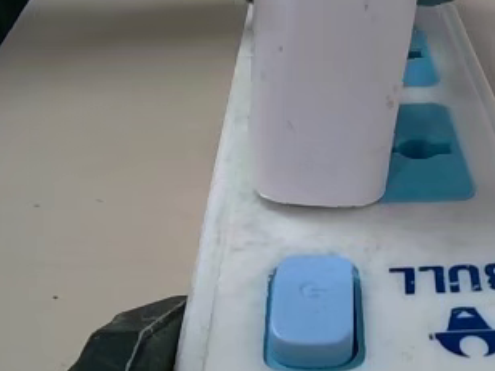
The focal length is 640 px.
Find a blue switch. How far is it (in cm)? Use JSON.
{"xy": [310, 309], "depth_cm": 8.0}
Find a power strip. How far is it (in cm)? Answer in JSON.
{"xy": [386, 357], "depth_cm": 7.9}
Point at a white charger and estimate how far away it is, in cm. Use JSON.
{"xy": [328, 39], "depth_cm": 8.3}
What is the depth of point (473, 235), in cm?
9.5
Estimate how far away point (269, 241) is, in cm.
9.6
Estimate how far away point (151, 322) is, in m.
0.08
